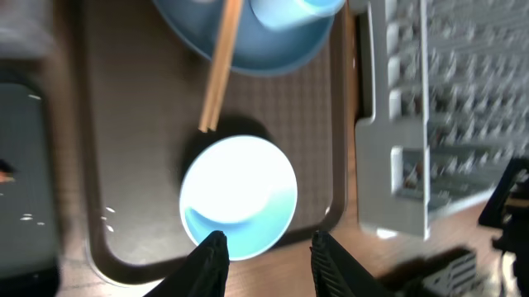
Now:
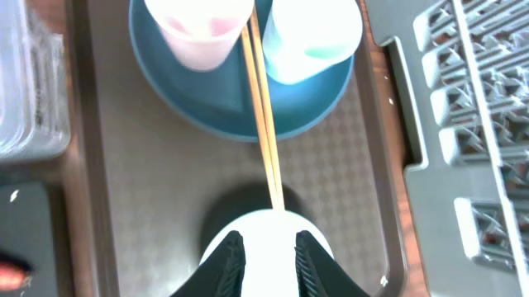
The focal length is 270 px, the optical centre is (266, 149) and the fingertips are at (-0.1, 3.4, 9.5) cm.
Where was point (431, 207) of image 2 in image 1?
[372, 154]
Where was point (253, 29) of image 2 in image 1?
out of view
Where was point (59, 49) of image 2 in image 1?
out of view
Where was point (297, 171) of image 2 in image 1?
[270, 111]
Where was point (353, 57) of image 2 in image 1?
[333, 16]
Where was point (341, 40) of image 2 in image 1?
out of view
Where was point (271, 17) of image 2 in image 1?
out of view
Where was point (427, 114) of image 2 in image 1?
[382, 77]
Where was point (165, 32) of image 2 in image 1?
out of view
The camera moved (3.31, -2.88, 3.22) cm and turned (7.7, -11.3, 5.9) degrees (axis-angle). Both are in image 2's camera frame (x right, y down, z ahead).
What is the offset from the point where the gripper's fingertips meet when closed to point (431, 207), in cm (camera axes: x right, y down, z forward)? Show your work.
In image 1: (372, 154)
Lens distortion: small
Corrected for the turn = (372, 154) rotated by (-7.7, 11.3, -5.9) degrees = (443, 178)
Disparity in y = 178 - 207 = -29 px
Pixels from centre = 178 - 149 = 29 px
Depth = (focal length × move down - pixels from centre × move ahead) / disparity = (270 × (-2.88) - 29 × 3.22) / (-29) = (-777.6 - 93.38) / (-29) = -870.98 / (-29) = 30.0 cm
Right of the camera ≈ 18.5 cm
Down from the camera ≈ 6.6 cm
From the fingertips = (right, down, depth) - fingertips = (18.5, 6.6, 30.0) - (-0.1, 3.4, 9.5) = (18.6, 3.2, 20.5) cm
Between the fingers? no
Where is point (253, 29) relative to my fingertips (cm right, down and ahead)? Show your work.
In image 1: out of view, so can't triangulate
Depth ≈ 25.8 cm
Right of the camera = (x - centre x) × depth / focal length = (253 - 266) × 25.8 / 270 = -1.2 cm
Down from the camera = (y - centre y) × depth / focal length = (29 - 149) × 25.8 / 270 = -11.5 cm
From the fingertips = (right, down, depth) - fingertips = (-1.2, -11.5, 25.8) - (-0.1, 3.4, 9.5) = (-1.1, -14.9, 16.3) cm
Between the fingers? no
